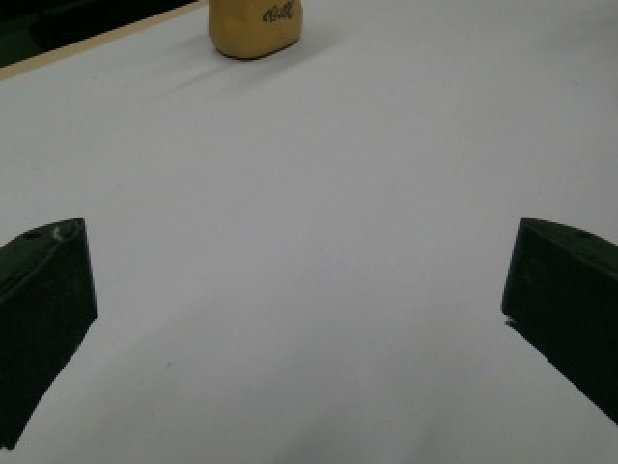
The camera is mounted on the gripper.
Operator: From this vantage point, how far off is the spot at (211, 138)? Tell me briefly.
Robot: The spot at (211, 138) sits about 26.8 cm away.
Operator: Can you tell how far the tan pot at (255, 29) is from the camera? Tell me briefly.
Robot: About 33.9 cm.
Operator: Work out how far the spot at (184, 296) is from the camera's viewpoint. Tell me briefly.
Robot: About 17.6 cm.
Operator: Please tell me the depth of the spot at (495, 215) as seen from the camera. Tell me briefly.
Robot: Estimated at 21.1 cm.
